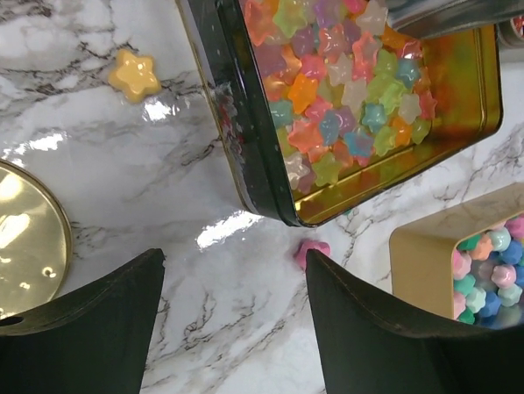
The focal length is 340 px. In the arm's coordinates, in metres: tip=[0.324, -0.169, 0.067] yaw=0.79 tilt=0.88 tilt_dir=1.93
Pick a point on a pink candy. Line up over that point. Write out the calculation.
Pink candy: at (460, 259)
Going straight down, the gripper lands at: (194, 239)
Offset right in the image ≈ 0.220 m
Offset up in the image ≈ -0.031 m
Image right, in the arm's axes = (cos(yaw), sin(yaw)) = (cos(0.79), sin(0.79)) = (0.704, 0.710)
Image up, in the arm's axes = (-sin(yaw), cos(yaw)) = (-0.710, 0.704)
Move = offset right × image right + offset up × image up = 0.220 × (0.704, 0.710) + (-0.031) × (-0.710, 0.704) = (0.177, 0.134) m
New position = tip + move = (0.324, -0.169) + (0.177, 0.134) = (0.501, -0.035) m
Distance to move = √(0.177² + 0.134²) = 0.222 m
Lined up already (within 0.02 m)? 0.222 ≥ 0.02, so no
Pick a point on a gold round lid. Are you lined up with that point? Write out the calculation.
Gold round lid: at (17, 227)
Going straight down, the gripper lands at: (194, 239)
Offset right in the image ≈ -0.083 m
Offset up in the image ≈ 0.013 m
Image right, in the arm's axes = (cos(yaw), sin(yaw)) = (cos(0.79), sin(0.79)) = (0.704, 0.710)
Image up, in the arm's axes = (-sin(yaw), cos(yaw)) = (-0.710, 0.704)
Move = offset right × image right + offset up × image up = -0.083 × (0.704, 0.710) + 0.013 × (-0.710, 0.704) = (-0.068, -0.050) m
New position = tip + move = (0.324, -0.169) + (-0.068, -0.050) = (0.256, -0.219) m
Distance to move = √((-0.068)² + (-0.050)²) = 0.084 m
Lined up (within 0.02 m)? 0.084 ≥ 0.02, so no
